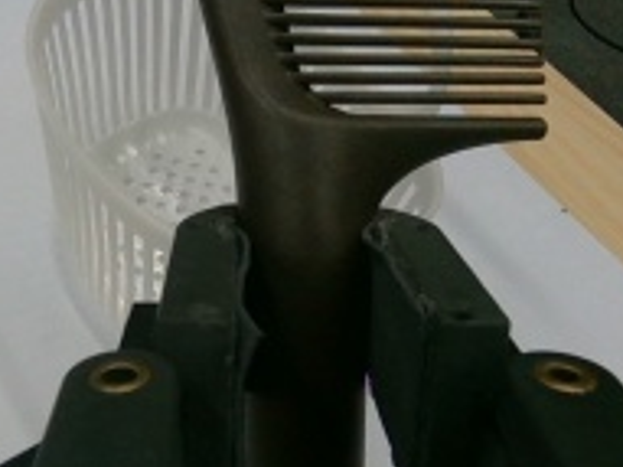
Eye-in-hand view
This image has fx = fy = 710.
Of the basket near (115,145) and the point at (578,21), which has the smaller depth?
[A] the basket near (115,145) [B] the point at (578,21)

A

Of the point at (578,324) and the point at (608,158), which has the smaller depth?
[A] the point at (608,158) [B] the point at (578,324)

B

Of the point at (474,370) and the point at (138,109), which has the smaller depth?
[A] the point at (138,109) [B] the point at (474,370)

B

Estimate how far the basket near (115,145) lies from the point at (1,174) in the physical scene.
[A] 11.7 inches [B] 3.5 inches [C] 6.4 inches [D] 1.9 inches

D

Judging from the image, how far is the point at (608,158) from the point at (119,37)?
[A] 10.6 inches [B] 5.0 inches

A

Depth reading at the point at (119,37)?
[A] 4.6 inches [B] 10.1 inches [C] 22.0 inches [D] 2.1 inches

B

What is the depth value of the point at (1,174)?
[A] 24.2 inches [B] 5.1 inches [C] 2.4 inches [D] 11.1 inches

D

